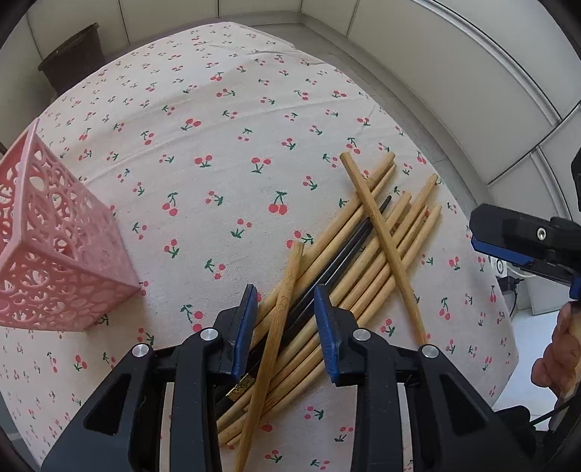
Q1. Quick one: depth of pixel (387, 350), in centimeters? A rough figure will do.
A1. 7 cm

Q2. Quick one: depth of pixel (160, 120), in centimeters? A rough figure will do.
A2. 16 cm

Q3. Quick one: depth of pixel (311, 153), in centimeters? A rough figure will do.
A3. 17 cm

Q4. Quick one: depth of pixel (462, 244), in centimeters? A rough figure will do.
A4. 16 cm

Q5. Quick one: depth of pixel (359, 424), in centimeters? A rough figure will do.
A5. 5 cm

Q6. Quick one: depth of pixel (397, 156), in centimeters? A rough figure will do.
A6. 19 cm

